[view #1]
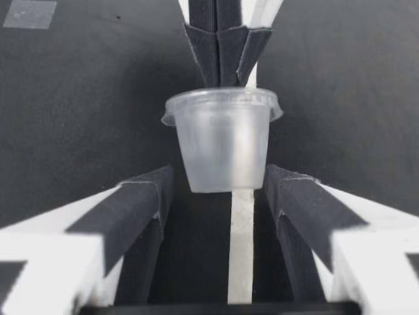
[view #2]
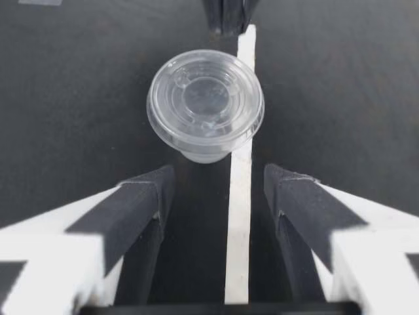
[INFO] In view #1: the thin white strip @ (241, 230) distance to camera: 162 mm
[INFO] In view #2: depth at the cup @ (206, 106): 158 mm
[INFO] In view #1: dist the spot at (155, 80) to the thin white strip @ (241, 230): 79 mm
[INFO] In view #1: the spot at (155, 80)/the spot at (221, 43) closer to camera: the spot at (221, 43)
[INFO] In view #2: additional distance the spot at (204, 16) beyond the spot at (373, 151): 30 mm
